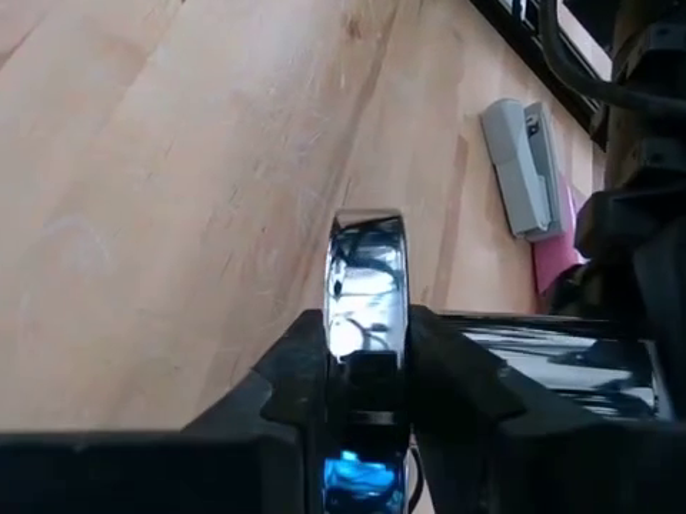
extra camera distance pixel x=229, y=290 compared to pixel x=596, y=396: 11 cm
real distance pixel x=452, y=123 to pixel x=596, y=396: 30 cm
pixel x=452, y=123 vs pixel x=10, y=271 nearer camera: pixel x=10, y=271
range offset pixel x=485, y=40 behind pixel x=422, y=230: 12 cm
pixel x=485, y=193 z distance from camera: 38 cm
pixel x=485, y=40 to pixel x=10, y=271 straight line: 44 cm
pixel x=422, y=230 → pixel x=229, y=290 length: 15 cm
